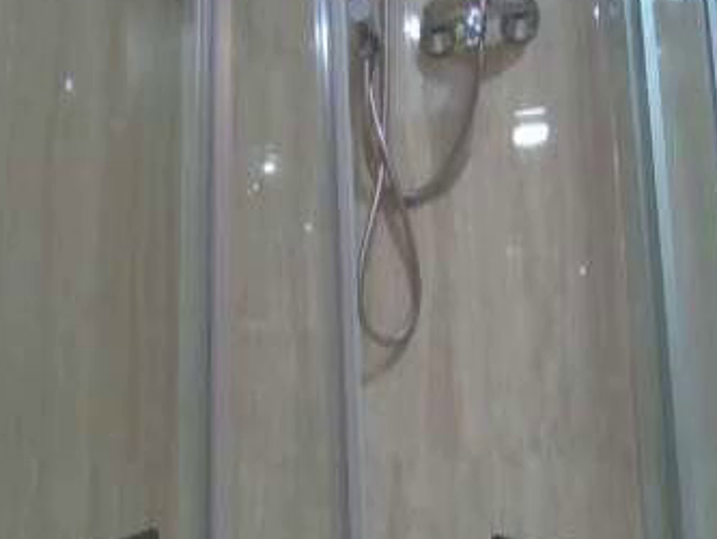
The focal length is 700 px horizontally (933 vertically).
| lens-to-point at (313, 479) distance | 48.1 centimeters |
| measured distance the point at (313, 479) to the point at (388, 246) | 75.0 centimeters |
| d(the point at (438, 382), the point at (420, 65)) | 41.0 centimeters |
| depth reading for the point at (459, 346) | 117.8 centimeters |
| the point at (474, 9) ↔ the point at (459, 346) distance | 39.9 centimeters |
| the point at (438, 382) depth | 116.8 centimeters |
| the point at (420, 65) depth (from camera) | 123.5 centimeters |
